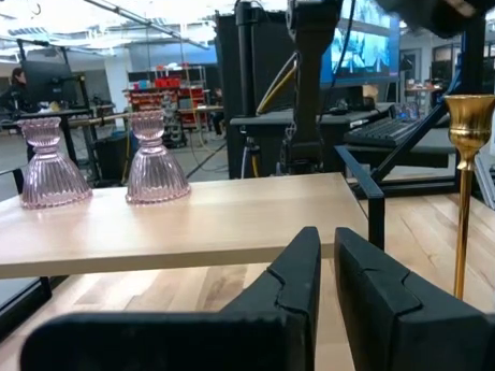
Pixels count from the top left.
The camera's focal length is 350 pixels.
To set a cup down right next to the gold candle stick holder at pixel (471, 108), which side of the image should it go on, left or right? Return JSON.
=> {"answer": "right"}
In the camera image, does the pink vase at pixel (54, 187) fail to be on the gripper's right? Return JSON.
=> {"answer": "yes"}
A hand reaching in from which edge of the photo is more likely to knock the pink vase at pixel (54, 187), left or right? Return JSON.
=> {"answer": "left"}
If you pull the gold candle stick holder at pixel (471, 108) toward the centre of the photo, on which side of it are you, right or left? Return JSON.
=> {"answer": "left"}
